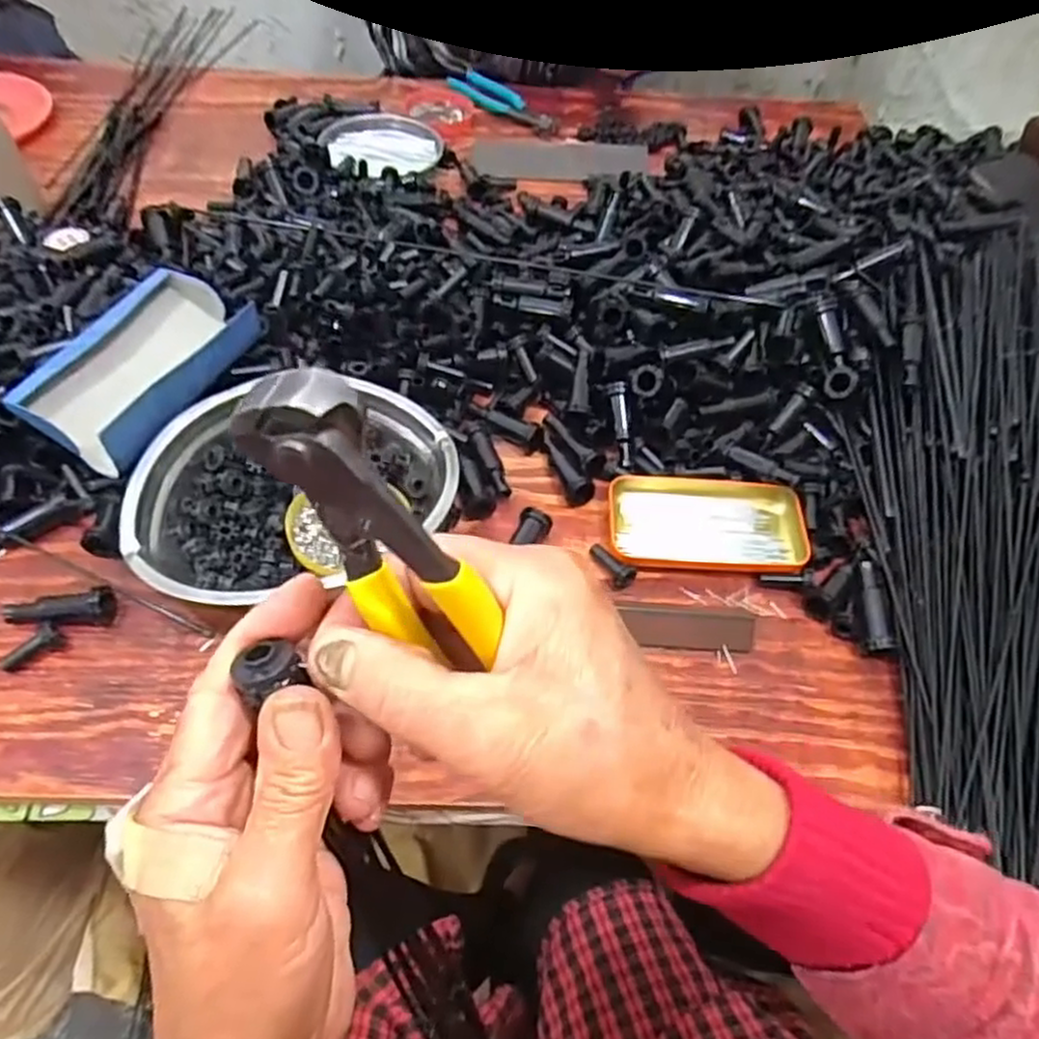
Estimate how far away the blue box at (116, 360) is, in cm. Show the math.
Edges: (211, 287), (56, 443)
Real size parallel to the image plane ≈ 16.2 cm
Apparent size = sqrt((211 - 56)^2 + (443 - 287)^2) = 220 px
Focal length ≈ 750 px
Depth = focal length * real size / apparent size = 750 * 16.2 / 220 = 55.2 cm
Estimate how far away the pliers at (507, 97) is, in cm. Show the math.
Edges: (453, 75), (553, 131)
Real size parallel to the image plane ≈ 14.2 cm
Apparent size = sqrt((553 - 453)^2 + (131 - 75)^2) = 115 px
Depth = focal length * real size / apparent size = 750 * 14.2 / 115 = 92.6 cm
